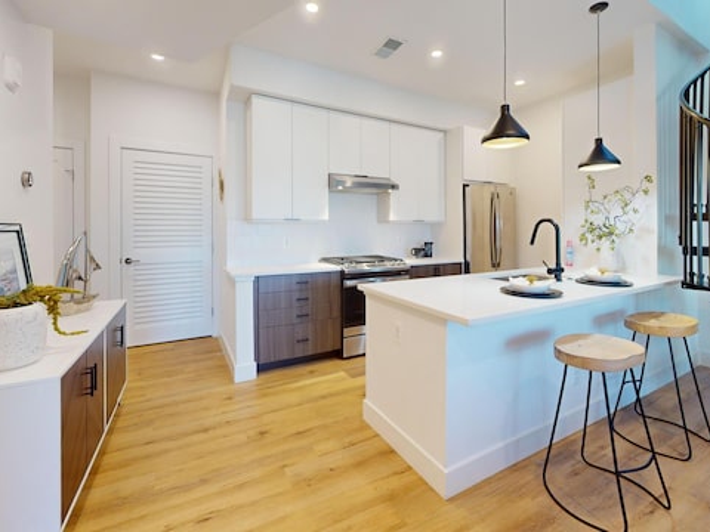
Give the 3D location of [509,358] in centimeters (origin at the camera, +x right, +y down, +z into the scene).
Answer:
(84, 50, 198)

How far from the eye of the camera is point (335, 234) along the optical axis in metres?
4.44

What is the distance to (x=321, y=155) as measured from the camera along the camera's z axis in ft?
12.9

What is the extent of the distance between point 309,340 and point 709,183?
3.23m

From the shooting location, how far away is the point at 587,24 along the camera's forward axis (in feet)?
9.63

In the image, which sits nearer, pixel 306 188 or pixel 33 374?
pixel 33 374

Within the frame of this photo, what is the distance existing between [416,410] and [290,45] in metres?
3.15

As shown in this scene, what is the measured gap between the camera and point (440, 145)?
4737 millimetres

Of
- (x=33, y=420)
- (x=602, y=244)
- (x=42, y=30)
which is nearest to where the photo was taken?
(x=33, y=420)

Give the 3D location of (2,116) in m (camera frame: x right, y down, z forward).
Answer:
(-1.79, -0.76, 2.03)

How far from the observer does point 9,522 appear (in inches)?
53.6

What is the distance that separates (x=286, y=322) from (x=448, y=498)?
7.12 feet

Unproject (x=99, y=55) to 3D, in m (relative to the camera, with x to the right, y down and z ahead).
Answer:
(-2.32, -1.93, 3.60)

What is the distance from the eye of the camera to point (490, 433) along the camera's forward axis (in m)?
1.93

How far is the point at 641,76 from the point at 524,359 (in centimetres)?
270

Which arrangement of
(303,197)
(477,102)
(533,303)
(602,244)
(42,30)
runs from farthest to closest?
(477,102) > (303,197) > (602,244) > (42,30) > (533,303)

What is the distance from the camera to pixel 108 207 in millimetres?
4116

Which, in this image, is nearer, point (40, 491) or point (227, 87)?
point (40, 491)

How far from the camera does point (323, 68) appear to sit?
377cm

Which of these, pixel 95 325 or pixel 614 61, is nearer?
pixel 95 325

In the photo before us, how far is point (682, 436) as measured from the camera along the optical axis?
2196mm

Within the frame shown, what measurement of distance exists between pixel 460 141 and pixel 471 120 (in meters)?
0.62

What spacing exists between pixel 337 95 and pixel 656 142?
2.88 m
